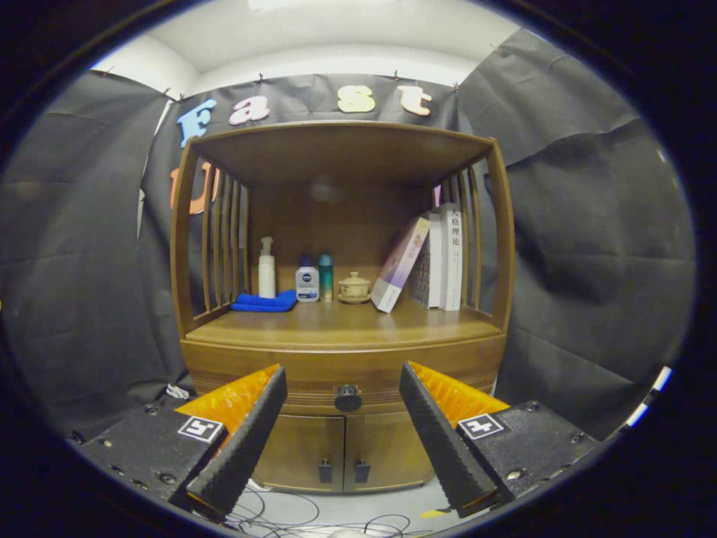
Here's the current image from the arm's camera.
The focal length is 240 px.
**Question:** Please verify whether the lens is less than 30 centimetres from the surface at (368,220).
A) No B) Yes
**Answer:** A

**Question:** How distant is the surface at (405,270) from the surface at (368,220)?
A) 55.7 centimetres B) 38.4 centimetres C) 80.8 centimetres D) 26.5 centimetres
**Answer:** D

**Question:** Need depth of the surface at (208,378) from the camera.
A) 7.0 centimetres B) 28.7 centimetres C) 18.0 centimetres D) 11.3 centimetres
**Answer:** B

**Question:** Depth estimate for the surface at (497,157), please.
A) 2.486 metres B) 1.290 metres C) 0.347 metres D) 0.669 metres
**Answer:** C

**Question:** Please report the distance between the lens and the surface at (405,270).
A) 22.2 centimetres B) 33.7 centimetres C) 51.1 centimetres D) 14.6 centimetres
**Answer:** C

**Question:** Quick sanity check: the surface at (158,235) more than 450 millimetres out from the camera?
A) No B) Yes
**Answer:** B

